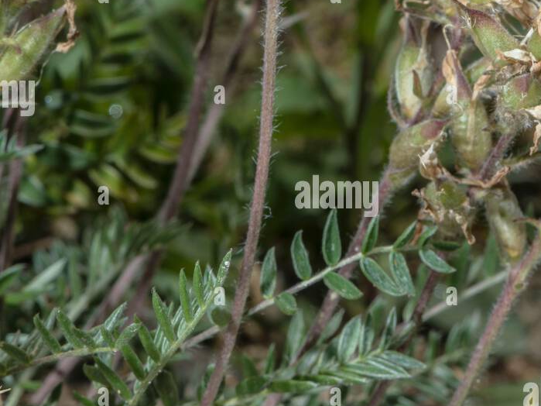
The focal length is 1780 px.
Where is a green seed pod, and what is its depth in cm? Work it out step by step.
Pixel: (467, 122)
Opposite edges: (452, 53), (477, 169)
Span in the image = √((477 - 452)² + (169 - 53)²) = 119 px
Actual span ≈ 1.8 cm
Distance = focal length × actual span / span in the image = 1780 × 1.8 / 119 = 26.9 cm
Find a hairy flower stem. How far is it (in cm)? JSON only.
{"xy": [251, 237], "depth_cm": 26.1}
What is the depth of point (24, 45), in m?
0.269
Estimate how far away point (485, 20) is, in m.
0.260
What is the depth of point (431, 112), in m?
0.277
